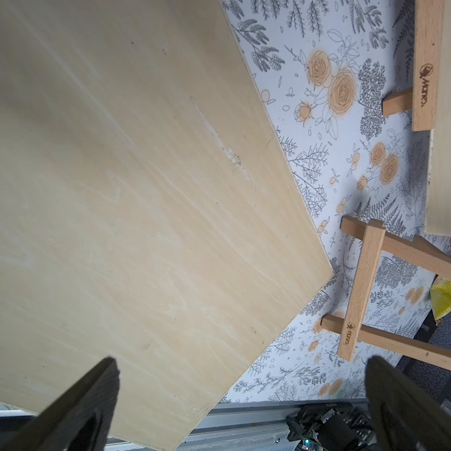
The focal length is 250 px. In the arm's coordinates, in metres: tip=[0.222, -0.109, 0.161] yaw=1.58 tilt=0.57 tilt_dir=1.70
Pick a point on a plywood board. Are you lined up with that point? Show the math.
Plywood board: at (70, 175)
Where the gripper would land: (144, 228)
Error right in the picture ≈ -0.041 m
Error up in the picture ≈ 0.046 m
Picture right, in the arm's axes = (cos(yaw), sin(yaw)) = (cos(1.58), sin(1.58)) = (-0.009, 1.000)
Picture up, in the arm's axes = (-sin(yaw), cos(yaw)) = (-1.000, -0.009)
Move = error right × picture right + error up × picture up = -0.041 × (-0.009, 1.000) + 0.046 × (-1.000, -0.009) = (-0.046, -0.041) m
Goal = tip + move = (0.222, -0.109) + (-0.046, -0.041) = (0.176, -0.150) m
Distance to move = √((-0.046)² + (-0.041)²) = 0.062 m
Lined up (within 0.02 m)? 0.062 ≥ 0.02, so no
